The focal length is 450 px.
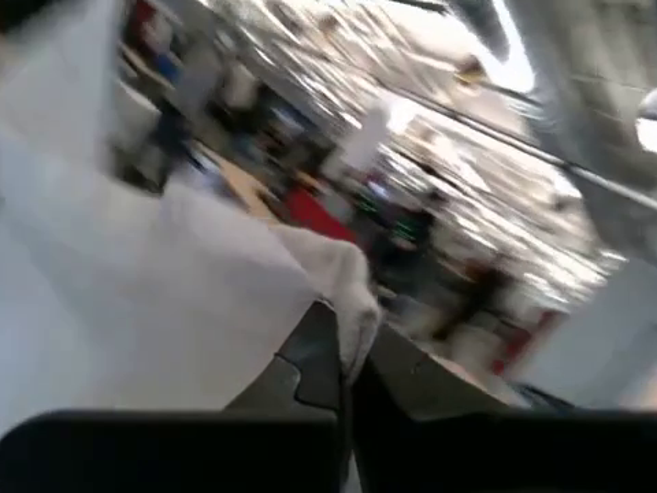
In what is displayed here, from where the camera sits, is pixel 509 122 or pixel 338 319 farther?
pixel 509 122

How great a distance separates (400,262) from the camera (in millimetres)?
3871

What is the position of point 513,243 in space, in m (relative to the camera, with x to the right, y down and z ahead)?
(1.883, -0.034, 4.714)

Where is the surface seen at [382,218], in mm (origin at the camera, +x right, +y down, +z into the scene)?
(465, -247, 3976)

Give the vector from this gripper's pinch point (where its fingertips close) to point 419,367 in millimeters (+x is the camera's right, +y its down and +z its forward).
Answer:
(13, 0, -39)

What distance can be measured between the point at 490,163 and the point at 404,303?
1955 mm

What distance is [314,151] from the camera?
15.001ft

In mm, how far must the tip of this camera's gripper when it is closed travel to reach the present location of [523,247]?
4998

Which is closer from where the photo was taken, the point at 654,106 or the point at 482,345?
the point at 654,106

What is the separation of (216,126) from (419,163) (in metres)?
2.209

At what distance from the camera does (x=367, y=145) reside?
4.354 metres

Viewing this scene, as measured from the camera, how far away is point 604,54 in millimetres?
3510

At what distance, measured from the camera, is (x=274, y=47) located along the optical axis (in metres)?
4.963

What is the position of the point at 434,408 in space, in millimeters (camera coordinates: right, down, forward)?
(14, 21, 59)

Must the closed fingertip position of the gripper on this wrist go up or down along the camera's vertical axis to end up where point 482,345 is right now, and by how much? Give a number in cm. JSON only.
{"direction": "down", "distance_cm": 91.0}

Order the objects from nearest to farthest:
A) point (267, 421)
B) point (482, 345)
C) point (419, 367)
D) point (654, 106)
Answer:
1. point (267, 421)
2. point (419, 367)
3. point (654, 106)
4. point (482, 345)

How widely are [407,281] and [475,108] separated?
2.087 m

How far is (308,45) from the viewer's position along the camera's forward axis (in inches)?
197.12

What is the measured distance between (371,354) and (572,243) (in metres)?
5.239

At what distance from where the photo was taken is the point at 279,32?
492.9 centimetres

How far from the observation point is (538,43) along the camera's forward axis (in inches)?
146.12

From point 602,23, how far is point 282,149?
279.0 centimetres

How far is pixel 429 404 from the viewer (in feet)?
0.196

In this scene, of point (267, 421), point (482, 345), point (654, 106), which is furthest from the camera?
point (482, 345)

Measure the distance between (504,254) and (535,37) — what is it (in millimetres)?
2008

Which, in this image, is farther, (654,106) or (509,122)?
(509,122)

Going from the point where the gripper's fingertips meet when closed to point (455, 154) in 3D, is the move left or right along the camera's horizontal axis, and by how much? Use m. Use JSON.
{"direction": "right", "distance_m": 1.357}
